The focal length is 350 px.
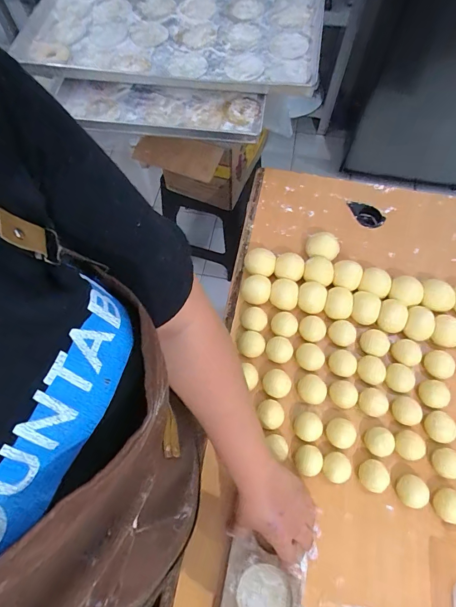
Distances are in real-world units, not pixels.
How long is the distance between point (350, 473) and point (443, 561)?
0.484ft

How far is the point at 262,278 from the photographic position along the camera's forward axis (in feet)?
2.028

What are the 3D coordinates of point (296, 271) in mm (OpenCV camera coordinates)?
(122, -59, 626)

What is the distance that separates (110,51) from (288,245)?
0.534 meters

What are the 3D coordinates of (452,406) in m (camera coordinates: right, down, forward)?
(0.357, 0.162, 0.577)

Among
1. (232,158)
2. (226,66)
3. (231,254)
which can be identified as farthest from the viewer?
(231,254)

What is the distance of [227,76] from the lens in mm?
651

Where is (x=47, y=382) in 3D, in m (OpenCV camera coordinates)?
(-0.086, 0.037, 0.169)

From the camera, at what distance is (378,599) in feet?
1.567

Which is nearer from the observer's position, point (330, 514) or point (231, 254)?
point (330, 514)

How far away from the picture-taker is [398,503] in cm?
51.0

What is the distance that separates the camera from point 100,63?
0.663 m

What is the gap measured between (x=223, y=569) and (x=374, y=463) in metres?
0.253

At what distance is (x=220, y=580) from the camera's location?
488mm

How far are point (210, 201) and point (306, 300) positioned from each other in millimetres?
529

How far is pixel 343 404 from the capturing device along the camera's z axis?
559 mm

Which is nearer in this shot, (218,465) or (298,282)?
(218,465)

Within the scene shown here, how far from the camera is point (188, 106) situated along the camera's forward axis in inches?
26.07

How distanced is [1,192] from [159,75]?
2.099ft

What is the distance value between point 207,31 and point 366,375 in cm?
73.6

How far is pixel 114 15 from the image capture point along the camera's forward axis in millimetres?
705

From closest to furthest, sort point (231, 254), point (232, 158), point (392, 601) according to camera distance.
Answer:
point (392, 601) → point (232, 158) → point (231, 254)

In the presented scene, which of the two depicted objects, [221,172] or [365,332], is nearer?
[365,332]
